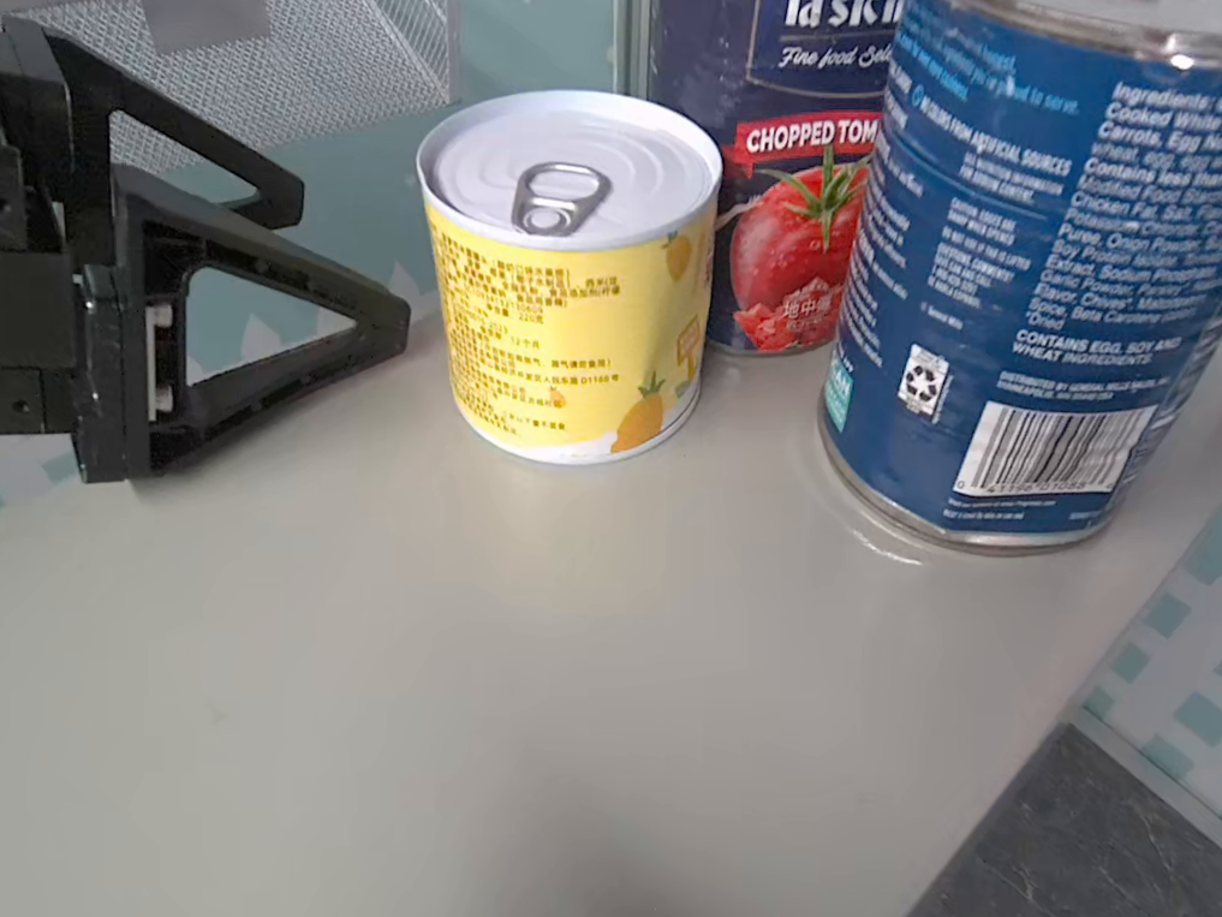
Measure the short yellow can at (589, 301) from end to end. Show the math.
Real size ~ 9.7 cm
Edge pixels: (555, 90), (615, 459)
Size in the image = sqrt((615 - 555)**2 + (459 - 90)**2) = 374 px
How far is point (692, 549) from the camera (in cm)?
20.3
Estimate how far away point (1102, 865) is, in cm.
51.7
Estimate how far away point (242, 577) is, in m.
0.191
